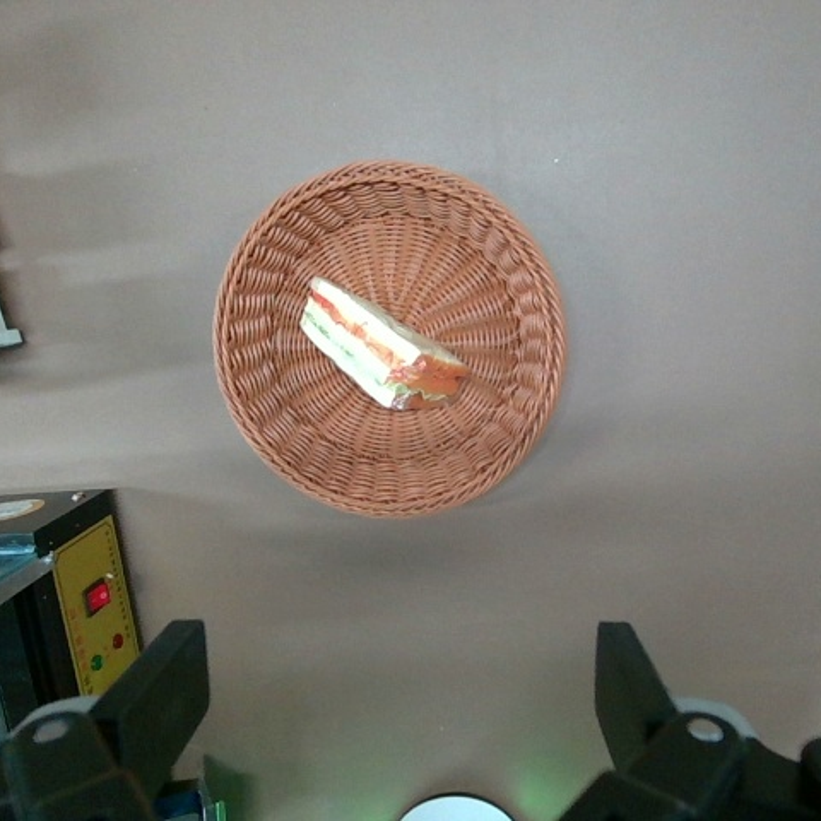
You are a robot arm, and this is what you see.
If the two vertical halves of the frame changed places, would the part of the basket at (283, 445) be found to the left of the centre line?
no
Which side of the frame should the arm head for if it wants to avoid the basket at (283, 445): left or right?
right
